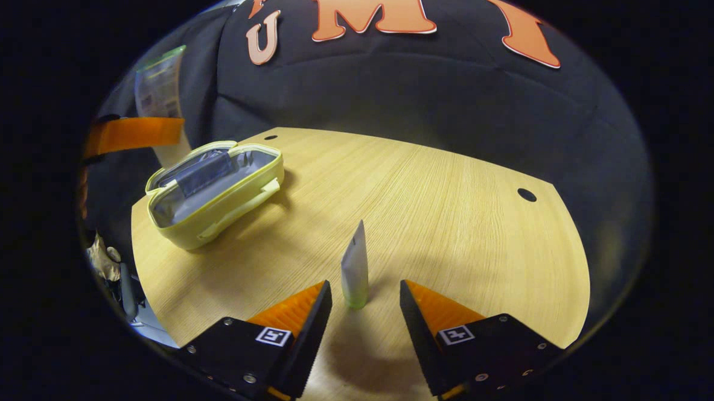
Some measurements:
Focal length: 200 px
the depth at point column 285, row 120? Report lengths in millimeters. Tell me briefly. The estimated depth of point column 285, row 120 from the camera is 715 mm.
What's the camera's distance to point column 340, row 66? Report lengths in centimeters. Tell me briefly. The estimated depth of point column 340, row 66 from the camera is 43.5 cm.
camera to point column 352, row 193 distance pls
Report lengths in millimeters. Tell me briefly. Point column 352, row 193 appears at a camera distance of 357 mm.
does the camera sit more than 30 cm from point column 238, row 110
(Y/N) Y
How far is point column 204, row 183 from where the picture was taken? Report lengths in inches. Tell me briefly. Measured from the camera, point column 204, row 183 is 14.0 in away.
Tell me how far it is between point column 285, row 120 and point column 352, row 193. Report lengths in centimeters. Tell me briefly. Going straight from point column 285, row 120 to point column 352, row 193 covers 59.0 cm.
